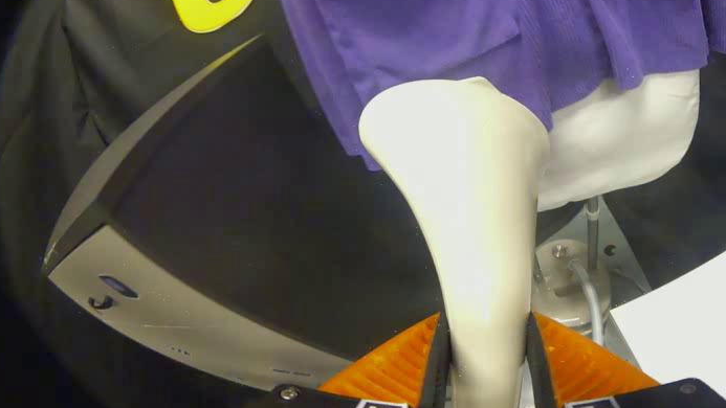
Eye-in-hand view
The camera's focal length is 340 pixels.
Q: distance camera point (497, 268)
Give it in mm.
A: It's roughly 126 mm from the lens.
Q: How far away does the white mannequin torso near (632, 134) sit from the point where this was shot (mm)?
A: The camera is 250 mm from the white mannequin torso near (632, 134).
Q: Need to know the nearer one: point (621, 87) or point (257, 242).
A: That's point (621, 87).
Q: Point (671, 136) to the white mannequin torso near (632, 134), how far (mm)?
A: Looks like 54 mm.
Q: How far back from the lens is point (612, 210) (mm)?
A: Its depth is about 1041 mm.
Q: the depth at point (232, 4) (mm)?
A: 715 mm or so.
